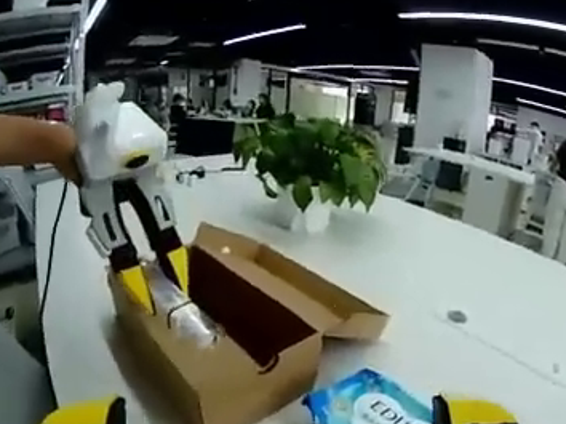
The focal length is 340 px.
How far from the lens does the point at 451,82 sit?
15.843ft

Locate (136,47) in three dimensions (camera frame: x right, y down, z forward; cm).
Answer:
(-280.2, -331.0, 561.0)

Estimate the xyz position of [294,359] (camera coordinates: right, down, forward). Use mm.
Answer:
(13, 148, 319)

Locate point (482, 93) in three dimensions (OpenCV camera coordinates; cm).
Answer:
(333.0, -210.1, 475.1)

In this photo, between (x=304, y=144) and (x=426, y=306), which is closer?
(x=426, y=306)

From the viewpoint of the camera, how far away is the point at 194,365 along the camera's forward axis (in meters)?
0.385

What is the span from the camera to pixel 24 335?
1.324m

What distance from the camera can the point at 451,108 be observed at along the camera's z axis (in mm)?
4909

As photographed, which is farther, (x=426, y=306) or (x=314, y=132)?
(x=314, y=132)

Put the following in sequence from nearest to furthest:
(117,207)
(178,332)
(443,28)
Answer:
(178,332)
(117,207)
(443,28)

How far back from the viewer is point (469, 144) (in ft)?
15.829

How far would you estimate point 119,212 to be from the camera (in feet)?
0.935

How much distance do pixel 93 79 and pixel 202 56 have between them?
85.69 inches

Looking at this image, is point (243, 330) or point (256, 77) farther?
point (256, 77)

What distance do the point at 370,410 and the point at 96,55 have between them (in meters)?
7.062

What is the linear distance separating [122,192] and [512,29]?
5352mm

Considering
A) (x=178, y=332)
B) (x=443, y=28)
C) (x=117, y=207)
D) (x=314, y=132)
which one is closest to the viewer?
(x=178, y=332)

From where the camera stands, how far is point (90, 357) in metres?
0.375

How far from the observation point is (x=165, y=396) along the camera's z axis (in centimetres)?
33.3

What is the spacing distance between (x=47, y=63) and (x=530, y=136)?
676.8 cm

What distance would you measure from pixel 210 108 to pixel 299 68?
6.282ft

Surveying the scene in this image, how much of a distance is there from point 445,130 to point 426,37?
169.1 centimetres

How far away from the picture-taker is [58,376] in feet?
1.079
